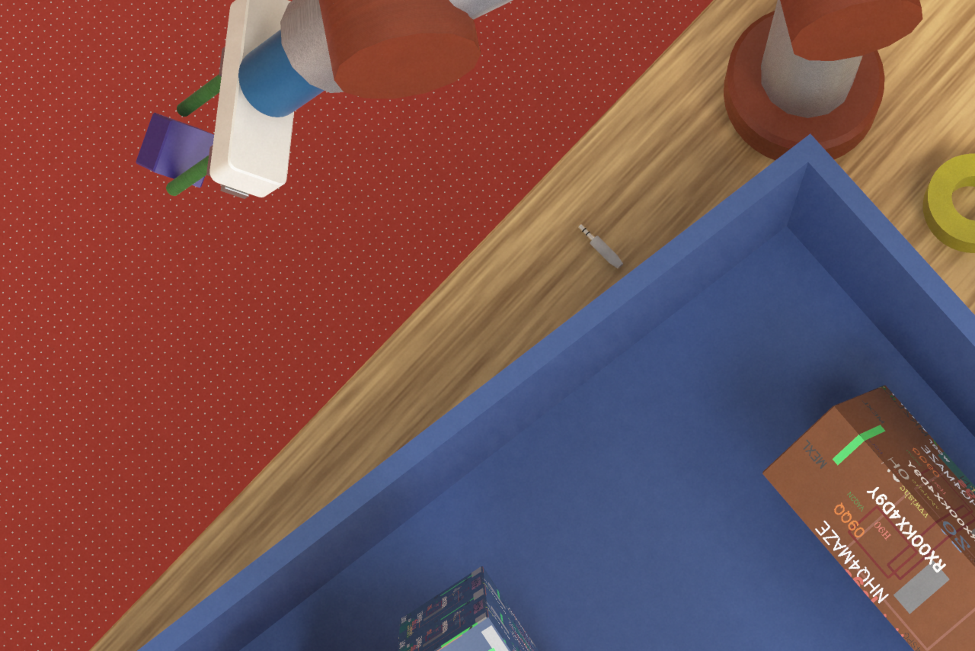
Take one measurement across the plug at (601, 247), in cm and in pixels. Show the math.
Physical span ≈ 4.0 cm
Edges: (579, 225), (620, 266)
Apparent span = sqrt((620 - 579)^2 + (266 - 225)^2) = 58 px
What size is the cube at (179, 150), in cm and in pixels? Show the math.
Physical span ≈ 4.1 cm
Edges: (144, 138), (202, 159)
Apparent span = sqrt((202 - 144)^2 + (159 - 138)^2) = 62 px
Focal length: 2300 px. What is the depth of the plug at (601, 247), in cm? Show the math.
Depth = focal length * physical span / apparent span = 2300 * 4.0 / 58 = 158.6 cm
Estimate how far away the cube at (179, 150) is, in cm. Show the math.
Depth = focal length * physical span / apparent span = 2300 * 4.1 / 62 = 152.1 cm
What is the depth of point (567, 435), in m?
1.508
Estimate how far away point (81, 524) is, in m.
2.441
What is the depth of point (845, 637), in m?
1.466
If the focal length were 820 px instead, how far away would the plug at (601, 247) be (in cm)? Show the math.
Depth = focal length * physical span / apparent span = 820 * 4.0 / 58 = 56.6 cm
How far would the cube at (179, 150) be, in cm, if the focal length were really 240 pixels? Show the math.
Depth = focal length * physical span / apparent span = 240 * 4.1 / 62 = 15.9 cm
